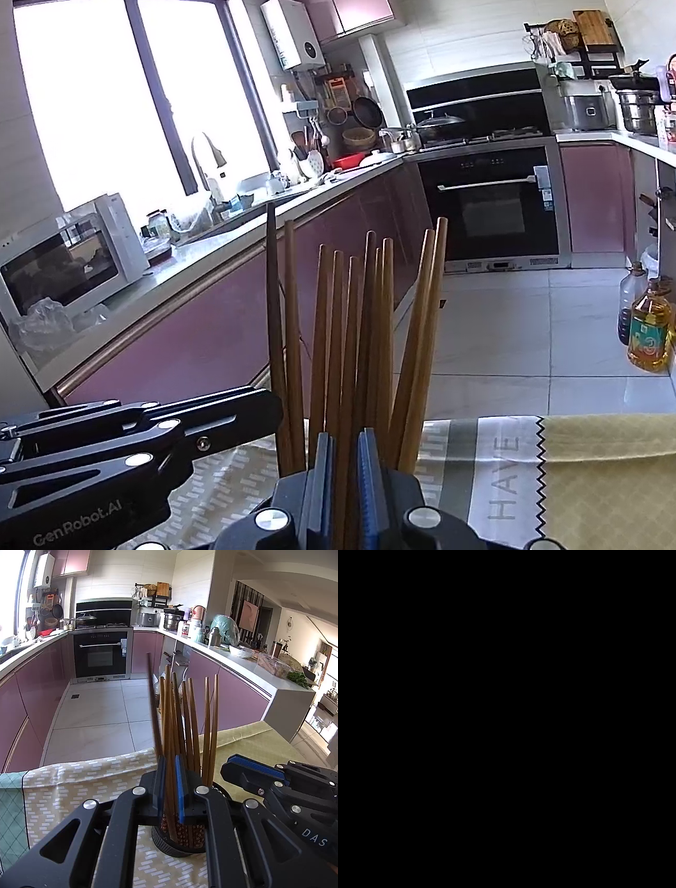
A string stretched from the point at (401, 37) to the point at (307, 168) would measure 49.1 inches.
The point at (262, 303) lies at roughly 44.0 inches from the camera.
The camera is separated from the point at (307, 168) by 90.0 inches.
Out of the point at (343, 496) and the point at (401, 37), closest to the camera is the point at (343, 496).
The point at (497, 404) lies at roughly 49.8 inches from the camera.
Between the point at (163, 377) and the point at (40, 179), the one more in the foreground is the point at (163, 377).
